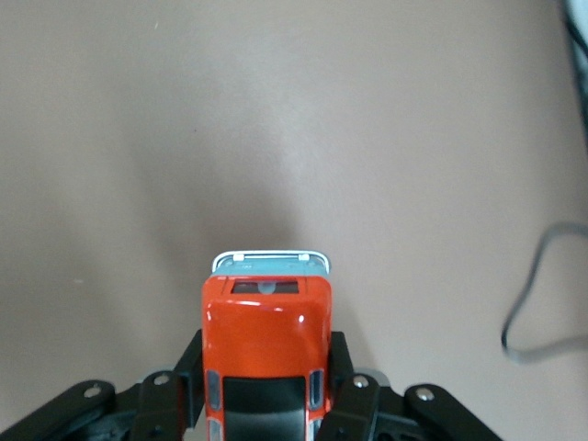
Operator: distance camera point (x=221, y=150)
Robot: 29.0 cm
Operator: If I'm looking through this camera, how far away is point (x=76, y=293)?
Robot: 29.6 cm
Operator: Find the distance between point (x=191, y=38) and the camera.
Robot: 27.6 cm
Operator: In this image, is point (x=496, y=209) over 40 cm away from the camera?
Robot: nope
